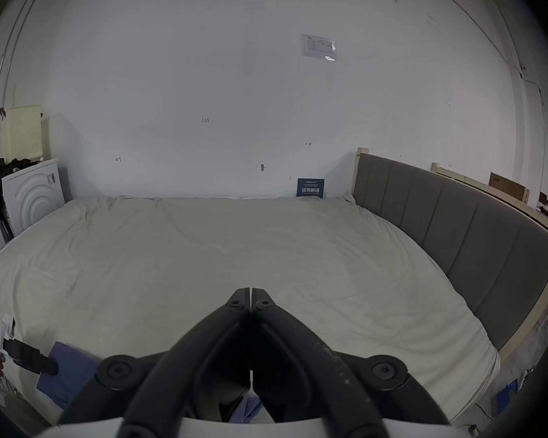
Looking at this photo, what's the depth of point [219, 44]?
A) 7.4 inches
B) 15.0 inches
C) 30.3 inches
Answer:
C
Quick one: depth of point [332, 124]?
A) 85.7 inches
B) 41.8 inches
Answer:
B
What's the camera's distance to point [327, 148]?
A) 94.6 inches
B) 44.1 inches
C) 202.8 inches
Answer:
B
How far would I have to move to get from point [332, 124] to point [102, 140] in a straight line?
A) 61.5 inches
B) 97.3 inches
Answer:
A
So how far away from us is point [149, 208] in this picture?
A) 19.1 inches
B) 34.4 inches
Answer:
B
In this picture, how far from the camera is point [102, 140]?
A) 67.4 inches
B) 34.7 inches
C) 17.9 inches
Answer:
B
